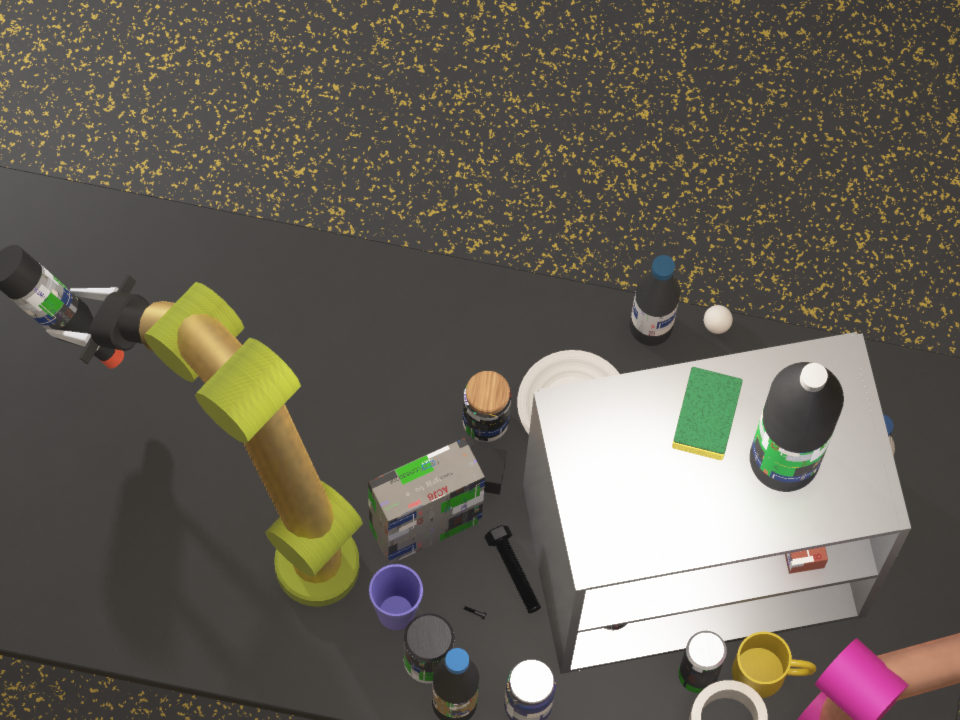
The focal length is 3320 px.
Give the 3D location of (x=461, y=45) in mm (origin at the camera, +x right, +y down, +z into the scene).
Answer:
(-30, -515, 5428)

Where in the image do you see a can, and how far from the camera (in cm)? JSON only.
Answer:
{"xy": [702, 661], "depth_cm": 431.3}

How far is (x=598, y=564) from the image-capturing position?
4.058 metres

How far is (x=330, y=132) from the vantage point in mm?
5371

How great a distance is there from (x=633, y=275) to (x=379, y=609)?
1123 mm

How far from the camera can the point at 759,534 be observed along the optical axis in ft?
13.373

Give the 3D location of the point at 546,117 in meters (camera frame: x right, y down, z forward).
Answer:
(0.108, -0.394, 5.389)

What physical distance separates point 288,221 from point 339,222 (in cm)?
8.2

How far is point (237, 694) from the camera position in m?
4.421

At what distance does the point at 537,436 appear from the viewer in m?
4.183

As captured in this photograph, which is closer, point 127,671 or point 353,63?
point 127,671

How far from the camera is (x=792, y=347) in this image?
4159 mm

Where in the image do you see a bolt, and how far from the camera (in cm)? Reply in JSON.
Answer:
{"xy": [513, 565], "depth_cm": 446.4}

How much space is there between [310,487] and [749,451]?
55.2cm

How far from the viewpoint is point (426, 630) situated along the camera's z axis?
14.208 feet

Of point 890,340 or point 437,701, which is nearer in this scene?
point 437,701

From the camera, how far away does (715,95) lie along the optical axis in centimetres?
540.9

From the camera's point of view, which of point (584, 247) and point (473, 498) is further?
point (584, 247)

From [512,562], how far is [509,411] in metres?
0.204
